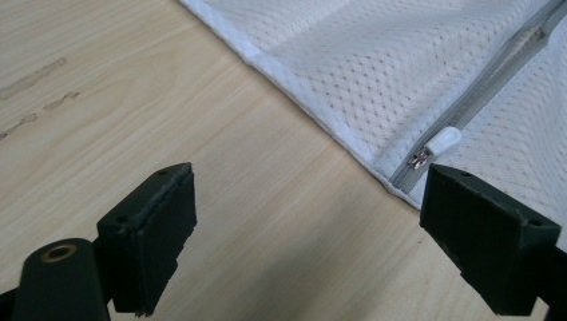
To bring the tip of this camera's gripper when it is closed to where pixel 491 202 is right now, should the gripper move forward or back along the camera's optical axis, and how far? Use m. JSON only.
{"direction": "back", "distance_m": 0.043}

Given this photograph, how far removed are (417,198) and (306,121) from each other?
7.2 cm

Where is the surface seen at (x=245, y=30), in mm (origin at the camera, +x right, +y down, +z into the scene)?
(-24, -83, 184)

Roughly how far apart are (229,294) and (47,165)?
0.371ft

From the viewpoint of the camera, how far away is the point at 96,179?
0.145 metres

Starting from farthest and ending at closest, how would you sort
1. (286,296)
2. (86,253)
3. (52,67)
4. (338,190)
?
1. (52,67)
2. (338,190)
3. (286,296)
4. (86,253)

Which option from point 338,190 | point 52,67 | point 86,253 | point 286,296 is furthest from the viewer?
point 52,67

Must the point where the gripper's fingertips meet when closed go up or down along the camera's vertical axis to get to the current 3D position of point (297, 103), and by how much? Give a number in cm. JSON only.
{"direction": "up", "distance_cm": 4.0}

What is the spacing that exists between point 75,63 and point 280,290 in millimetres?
175

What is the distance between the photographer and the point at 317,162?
15.5 centimetres

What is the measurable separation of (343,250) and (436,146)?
0.073m

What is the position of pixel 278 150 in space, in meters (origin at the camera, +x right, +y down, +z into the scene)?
(-0.003, -0.006, 0.157)

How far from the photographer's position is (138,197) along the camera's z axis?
0.074m

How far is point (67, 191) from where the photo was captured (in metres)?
0.141

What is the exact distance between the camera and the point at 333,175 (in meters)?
0.153

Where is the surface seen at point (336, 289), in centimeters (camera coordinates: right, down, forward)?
(2.4, 5.8, 13.1)

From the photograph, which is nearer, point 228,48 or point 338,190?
point 338,190

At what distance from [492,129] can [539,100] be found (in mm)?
41

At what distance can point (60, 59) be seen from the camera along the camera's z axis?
173 mm

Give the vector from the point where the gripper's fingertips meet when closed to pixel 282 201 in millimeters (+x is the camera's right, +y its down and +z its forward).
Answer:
(-10, 13, 32)

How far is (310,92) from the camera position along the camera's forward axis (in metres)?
0.166

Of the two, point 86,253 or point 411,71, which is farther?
point 411,71

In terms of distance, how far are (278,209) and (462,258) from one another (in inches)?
3.24

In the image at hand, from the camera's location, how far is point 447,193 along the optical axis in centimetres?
8.5

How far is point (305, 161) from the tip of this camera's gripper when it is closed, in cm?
4.2

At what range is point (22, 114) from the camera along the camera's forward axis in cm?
15.7

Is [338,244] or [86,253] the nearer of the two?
[86,253]
